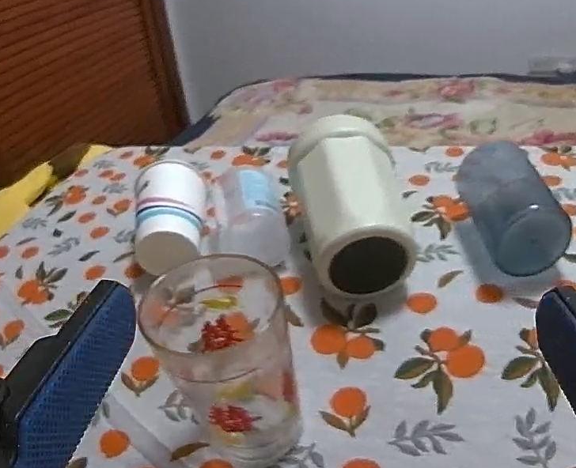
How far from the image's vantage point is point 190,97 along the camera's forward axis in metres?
2.589

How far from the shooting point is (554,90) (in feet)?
4.067

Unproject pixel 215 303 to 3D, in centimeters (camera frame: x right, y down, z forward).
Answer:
(-3.7, 3.6, 24.7)

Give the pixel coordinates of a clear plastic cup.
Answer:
[254, 211]

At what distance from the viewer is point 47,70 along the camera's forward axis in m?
0.981

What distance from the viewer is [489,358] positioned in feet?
0.911

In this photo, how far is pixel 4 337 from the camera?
0.350 metres

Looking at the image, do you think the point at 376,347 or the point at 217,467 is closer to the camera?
the point at 217,467

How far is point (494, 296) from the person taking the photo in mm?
319

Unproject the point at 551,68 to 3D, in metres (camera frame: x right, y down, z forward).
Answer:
(1.239, -0.745, 1.947)

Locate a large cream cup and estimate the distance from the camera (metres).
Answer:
(349, 211), 0.313 metres

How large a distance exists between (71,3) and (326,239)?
1058 mm

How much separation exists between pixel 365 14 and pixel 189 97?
108.1 cm

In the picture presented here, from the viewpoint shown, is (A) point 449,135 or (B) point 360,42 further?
(B) point 360,42

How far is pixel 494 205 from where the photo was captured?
0.325m

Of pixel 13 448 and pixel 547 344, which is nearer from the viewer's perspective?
pixel 13 448

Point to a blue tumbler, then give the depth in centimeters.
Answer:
(511,211), 30.6 centimeters

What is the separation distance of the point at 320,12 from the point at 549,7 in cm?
108.6

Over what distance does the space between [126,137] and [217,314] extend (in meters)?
1.160

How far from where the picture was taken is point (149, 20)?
52.09 inches
